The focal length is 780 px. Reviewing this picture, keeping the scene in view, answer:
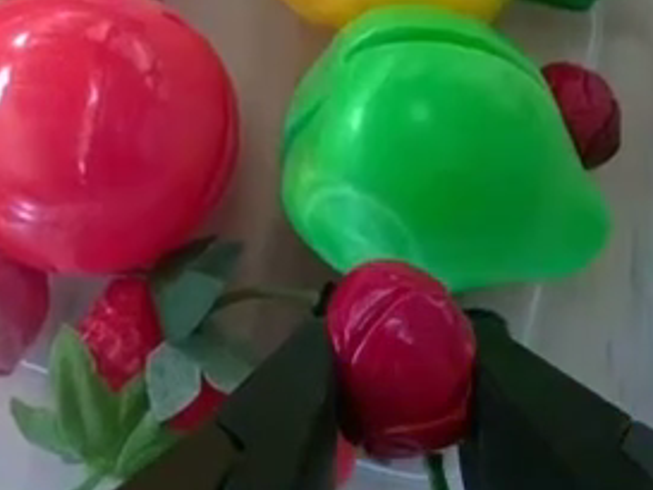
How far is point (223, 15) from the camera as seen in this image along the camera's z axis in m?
0.18

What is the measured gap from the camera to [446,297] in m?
0.10

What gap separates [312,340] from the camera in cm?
9.8

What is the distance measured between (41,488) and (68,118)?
0.278ft

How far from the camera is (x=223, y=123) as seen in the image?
14.3cm

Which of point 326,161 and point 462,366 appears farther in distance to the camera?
point 326,161

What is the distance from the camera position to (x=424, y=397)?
0.09 metres

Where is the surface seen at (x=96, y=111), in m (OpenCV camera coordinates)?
(-0.038, -0.023, 0.130)

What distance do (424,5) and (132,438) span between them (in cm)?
8.9

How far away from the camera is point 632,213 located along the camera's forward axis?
16.5 centimetres

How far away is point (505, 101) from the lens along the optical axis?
123 millimetres

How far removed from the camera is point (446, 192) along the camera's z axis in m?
0.12

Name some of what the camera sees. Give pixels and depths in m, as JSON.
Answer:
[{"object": "small red berry", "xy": [400, 357], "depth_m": 0.090}, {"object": "red ball", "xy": [82, 125], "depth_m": 0.129}]

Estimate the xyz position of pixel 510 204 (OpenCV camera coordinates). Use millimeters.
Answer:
(30, -7, 124)

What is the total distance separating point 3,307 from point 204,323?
3.8 centimetres

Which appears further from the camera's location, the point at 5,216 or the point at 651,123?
the point at 651,123

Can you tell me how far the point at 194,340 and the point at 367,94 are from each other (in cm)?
5.4

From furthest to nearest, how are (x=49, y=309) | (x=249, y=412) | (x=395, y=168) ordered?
(x=49, y=309) > (x=395, y=168) > (x=249, y=412)
